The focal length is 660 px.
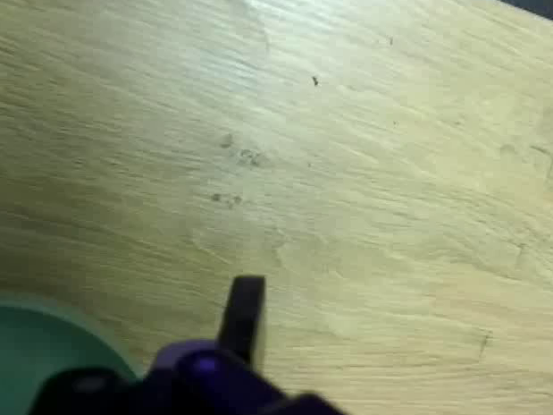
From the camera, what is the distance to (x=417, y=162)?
388 mm

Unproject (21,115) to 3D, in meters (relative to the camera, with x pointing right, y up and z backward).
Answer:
(-0.126, 0.045, -0.333)

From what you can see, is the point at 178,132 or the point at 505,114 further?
the point at 505,114

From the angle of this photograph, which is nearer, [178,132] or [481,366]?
[178,132]

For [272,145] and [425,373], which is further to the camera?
[425,373]

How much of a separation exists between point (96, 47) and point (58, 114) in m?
0.038

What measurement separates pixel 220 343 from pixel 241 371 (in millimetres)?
13

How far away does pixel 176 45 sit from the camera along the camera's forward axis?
0.344m

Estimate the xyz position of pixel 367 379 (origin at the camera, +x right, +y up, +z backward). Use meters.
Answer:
(0.058, -0.110, -0.410)

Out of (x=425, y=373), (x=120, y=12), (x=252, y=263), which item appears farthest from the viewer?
(x=425, y=373)

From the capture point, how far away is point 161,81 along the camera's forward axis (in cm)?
34.6

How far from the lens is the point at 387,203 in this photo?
0.389 meters

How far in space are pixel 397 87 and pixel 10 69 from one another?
0.204m

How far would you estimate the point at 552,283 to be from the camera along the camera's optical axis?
428 millimetres

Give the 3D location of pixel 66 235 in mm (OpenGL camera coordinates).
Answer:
(-110, -15, -350)

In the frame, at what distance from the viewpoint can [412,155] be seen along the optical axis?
38.7 cm

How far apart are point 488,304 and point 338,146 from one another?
14.9 cm

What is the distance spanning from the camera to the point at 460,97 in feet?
1.269

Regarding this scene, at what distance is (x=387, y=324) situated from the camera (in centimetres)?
40.5

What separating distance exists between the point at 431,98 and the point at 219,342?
28.9cm

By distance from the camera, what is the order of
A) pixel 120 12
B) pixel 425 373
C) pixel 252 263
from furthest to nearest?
pixel 425 373
pixel 252 263
pixel 120 12

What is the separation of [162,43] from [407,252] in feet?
0.611

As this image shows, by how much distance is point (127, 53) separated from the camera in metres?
0.339
